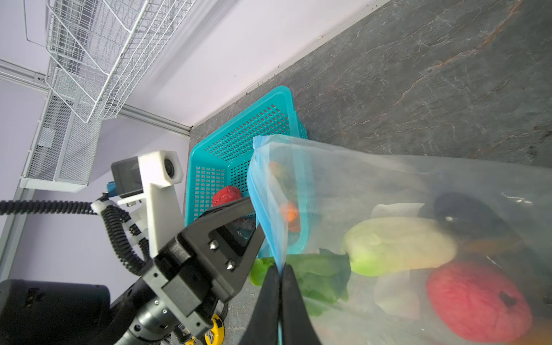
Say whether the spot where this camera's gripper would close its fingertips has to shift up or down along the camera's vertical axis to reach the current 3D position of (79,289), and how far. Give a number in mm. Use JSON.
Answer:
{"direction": "down", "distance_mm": 39}

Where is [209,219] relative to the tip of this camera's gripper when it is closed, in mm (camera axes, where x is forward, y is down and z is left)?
(67, -8, 57)

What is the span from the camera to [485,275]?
0.639 feet

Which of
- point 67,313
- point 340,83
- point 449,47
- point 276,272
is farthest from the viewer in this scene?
point 340,83

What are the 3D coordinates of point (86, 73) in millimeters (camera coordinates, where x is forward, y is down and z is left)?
(509, -229, 510)

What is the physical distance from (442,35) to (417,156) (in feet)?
0.583

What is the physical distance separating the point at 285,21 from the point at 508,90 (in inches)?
15.50

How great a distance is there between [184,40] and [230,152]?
0.902ft

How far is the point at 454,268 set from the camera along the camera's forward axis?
205mm

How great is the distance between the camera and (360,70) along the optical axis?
365mm

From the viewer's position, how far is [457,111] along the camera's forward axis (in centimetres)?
26.2

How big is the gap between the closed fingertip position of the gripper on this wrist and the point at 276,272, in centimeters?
1.1

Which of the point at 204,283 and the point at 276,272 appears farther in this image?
the point at 204,283

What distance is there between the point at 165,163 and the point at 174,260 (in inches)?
3.17

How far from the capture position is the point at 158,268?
0.456ft

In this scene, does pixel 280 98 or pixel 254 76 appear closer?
pixel 280 98

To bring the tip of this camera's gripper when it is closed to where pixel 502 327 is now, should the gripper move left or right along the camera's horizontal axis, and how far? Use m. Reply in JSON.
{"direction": "right", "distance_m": 0.205}

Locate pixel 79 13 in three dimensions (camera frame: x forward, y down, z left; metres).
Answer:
(0.375, -0.277, 0.389)

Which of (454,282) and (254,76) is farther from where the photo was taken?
(254,76)

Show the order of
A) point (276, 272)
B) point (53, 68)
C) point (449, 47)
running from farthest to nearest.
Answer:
point (53, 68) > point (449, 47) > point (276, 272)

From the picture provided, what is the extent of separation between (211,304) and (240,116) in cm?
32.6

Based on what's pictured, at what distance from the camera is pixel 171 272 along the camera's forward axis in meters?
0.146

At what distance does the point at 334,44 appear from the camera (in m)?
0.413

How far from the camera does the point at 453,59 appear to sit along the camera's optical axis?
27.5cm

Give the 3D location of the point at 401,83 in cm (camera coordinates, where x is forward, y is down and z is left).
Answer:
(31.4, -12.6, -19.9)

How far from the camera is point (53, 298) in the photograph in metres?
0.133

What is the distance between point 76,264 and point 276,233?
0.758 meters
